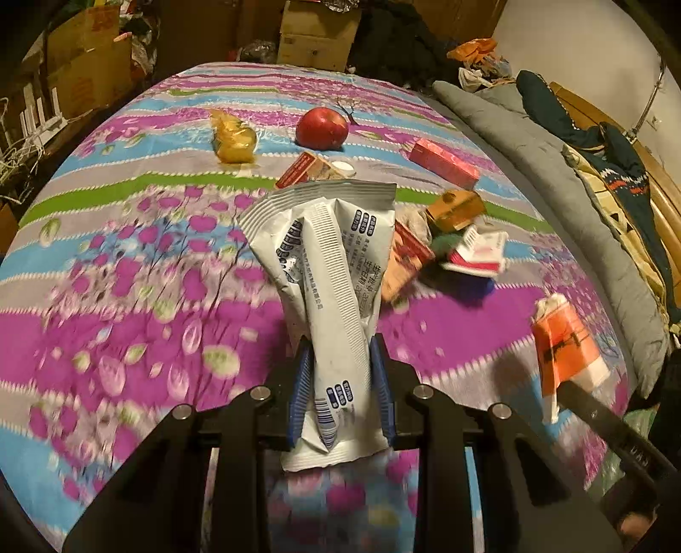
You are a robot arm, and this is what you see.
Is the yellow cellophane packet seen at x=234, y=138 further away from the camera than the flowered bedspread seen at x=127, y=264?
Yes.
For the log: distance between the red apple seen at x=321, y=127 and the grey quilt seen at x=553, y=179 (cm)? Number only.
72.3
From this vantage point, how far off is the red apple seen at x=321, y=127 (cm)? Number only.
33.2
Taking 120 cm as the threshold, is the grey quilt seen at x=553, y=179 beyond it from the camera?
No.
